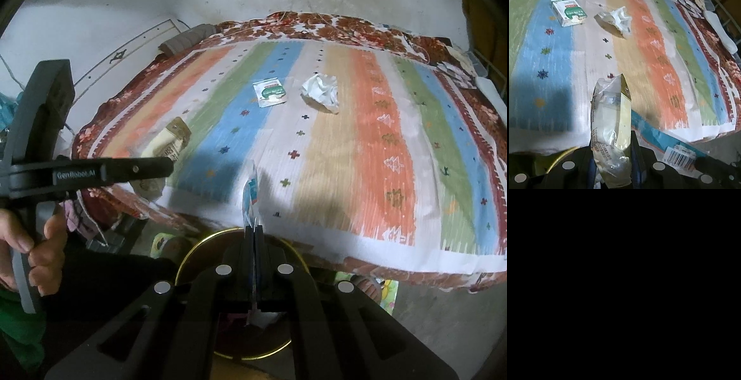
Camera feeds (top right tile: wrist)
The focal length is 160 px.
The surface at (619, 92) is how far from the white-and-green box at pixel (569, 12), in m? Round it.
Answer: approx 0.34 metres
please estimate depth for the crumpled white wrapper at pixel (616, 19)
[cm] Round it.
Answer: Roughly 36 centimetres from the viewpoint.
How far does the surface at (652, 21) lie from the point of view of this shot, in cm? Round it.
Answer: Depth: 58 centimetres.
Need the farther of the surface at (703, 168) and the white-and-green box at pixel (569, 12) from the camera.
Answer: It's the white-and-green box at pixel (569, 12).
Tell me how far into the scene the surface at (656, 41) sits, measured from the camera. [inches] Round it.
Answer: Maybe 20 inches.
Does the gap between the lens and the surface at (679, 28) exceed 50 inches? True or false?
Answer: False
